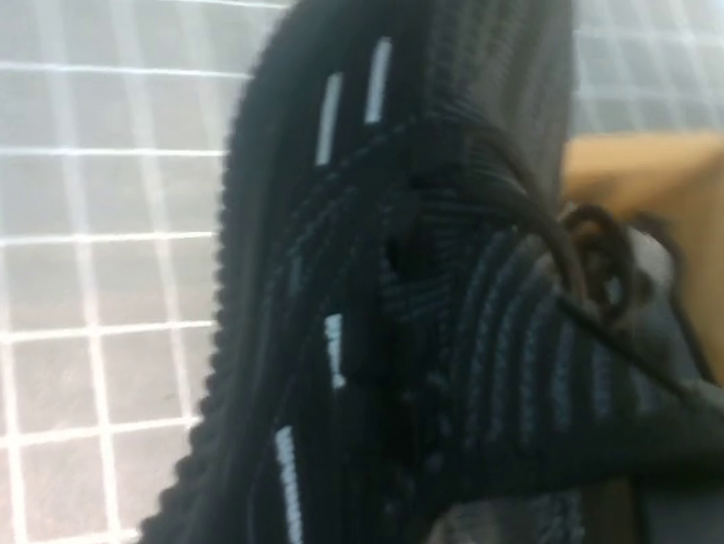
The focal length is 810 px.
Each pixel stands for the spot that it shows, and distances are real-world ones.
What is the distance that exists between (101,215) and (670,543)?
367 millimetres

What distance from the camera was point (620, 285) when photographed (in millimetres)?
435

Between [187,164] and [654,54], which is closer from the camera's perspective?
[187,164]

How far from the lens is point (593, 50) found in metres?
0.58

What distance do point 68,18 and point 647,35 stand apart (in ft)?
1.33

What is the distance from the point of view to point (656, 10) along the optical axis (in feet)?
2.05

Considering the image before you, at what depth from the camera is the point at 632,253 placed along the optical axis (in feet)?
1.43

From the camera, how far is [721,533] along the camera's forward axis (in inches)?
3.30

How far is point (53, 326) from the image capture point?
1.250 ft

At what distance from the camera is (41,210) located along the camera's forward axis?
15.57 inches

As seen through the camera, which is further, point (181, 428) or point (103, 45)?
point (103, 45)

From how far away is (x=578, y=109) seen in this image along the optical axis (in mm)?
556

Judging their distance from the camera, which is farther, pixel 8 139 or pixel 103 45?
pixel 103 45

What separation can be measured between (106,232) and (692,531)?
1.189 ft

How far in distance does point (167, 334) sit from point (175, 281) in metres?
0.03

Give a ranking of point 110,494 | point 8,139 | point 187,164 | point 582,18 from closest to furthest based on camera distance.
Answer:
point 110,494
point 8,139
point 187,164
point 582,18

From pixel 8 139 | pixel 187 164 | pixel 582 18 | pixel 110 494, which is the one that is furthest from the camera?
pixel 582 18

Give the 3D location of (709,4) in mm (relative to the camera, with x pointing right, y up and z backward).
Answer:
(261, 201, -629)

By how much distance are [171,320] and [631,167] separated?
0.801 feet

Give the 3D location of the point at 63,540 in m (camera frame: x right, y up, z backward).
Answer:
(-0.131, -0.118, -0.355)

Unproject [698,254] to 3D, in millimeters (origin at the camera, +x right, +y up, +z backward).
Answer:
(179, 9, -442)

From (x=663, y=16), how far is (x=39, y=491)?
538 millimetres

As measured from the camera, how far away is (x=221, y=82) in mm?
458
